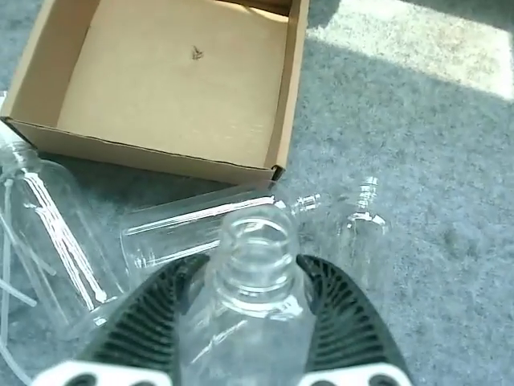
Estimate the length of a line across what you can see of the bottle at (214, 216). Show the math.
Physical span ≈ 10.4 cm
Endpoints: (123, 252), (282, 190)
Span in the image = √((282 - 123)² + (252 - 190)²) = 171 px
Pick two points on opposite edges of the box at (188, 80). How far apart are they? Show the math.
Physical span ≈ 15.3 cm
Endpoints: (20, 59), (296, 94)
Span in the image = √((296 - 20)² + (94 - 59)²) = 278 px
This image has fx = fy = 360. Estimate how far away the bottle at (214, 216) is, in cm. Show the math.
Distance = focal length × physical span / span in the image = 360 × 10.4 / 171 = 21.9 cm
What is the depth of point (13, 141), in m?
0.22
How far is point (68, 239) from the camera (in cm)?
21.4
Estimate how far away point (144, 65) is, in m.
0.25
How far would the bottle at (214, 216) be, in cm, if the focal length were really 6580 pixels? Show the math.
Distance = focal length × physical span / span in the image = 6580 × 10.4 / 171 = 400.2 cm
